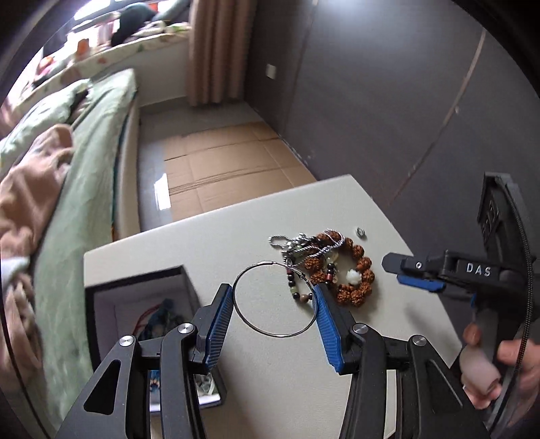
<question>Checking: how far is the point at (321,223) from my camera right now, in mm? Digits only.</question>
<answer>273</answer>
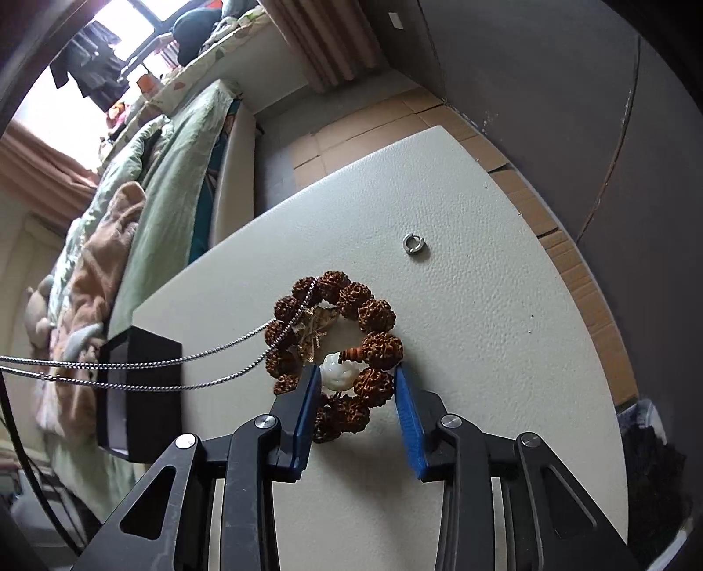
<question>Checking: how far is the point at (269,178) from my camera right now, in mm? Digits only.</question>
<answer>1039</answer>
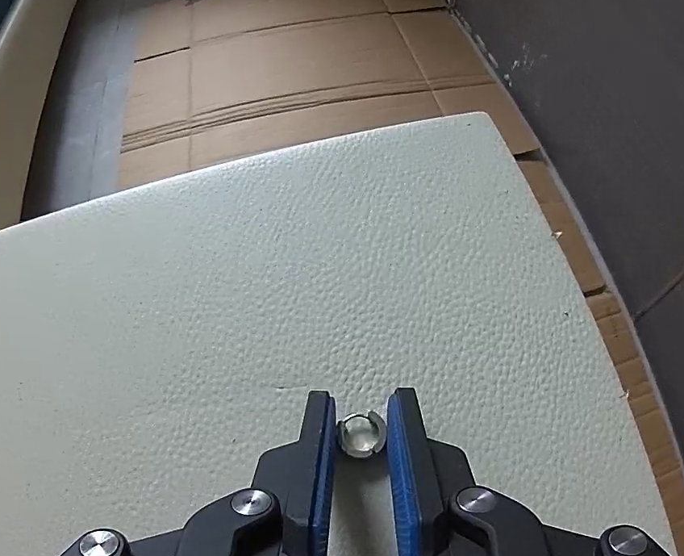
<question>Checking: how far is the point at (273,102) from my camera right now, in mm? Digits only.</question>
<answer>812</answer>
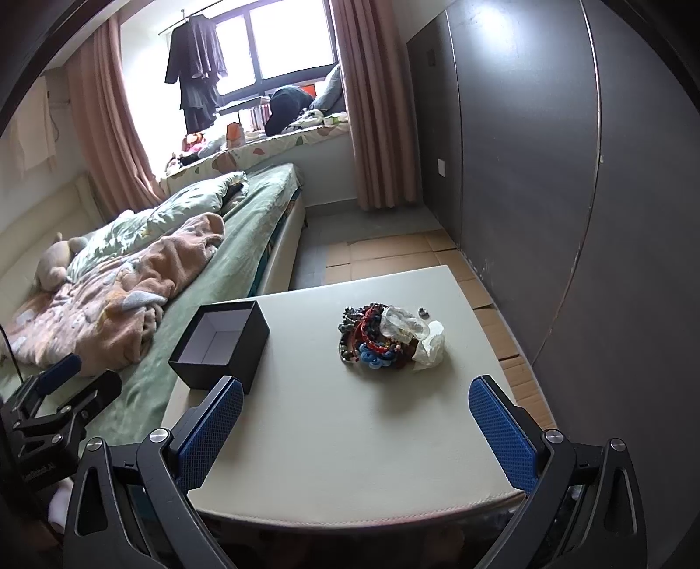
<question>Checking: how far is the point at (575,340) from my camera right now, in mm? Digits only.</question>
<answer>487</answer>
